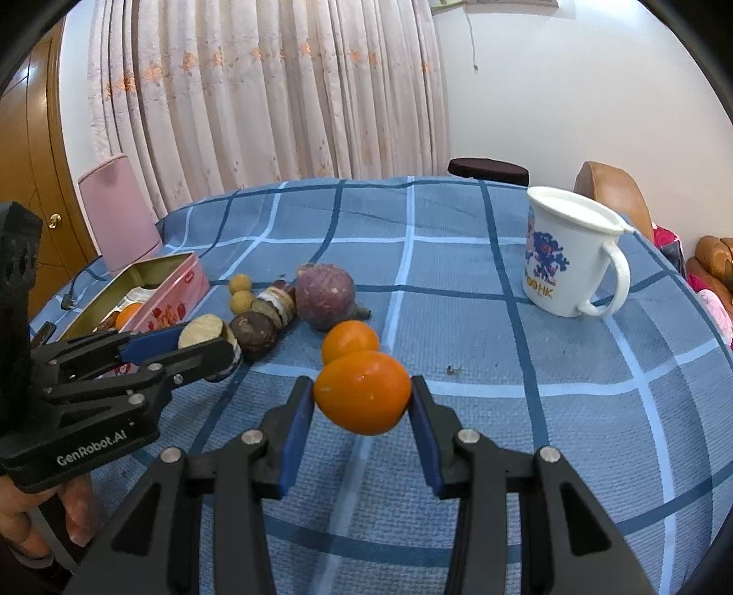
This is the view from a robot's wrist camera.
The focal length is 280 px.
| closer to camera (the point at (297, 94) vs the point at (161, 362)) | point at (161, 362) |
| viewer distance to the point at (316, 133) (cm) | 121 |
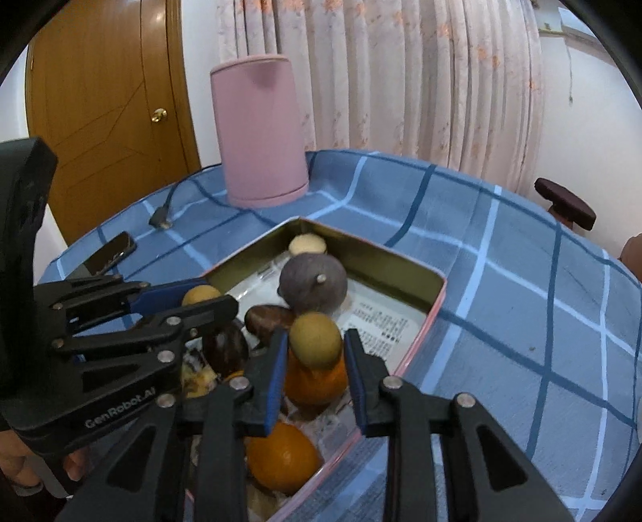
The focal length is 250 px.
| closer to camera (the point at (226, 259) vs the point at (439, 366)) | point at (439, 366) |
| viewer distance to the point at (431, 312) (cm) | 13 |
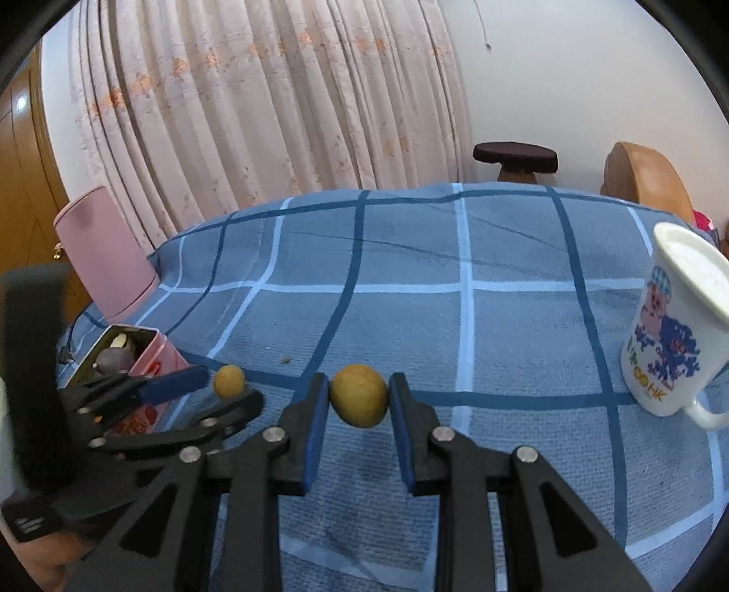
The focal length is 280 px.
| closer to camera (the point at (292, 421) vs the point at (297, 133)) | point at (292, 421) |
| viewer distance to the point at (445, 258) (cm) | 24 |
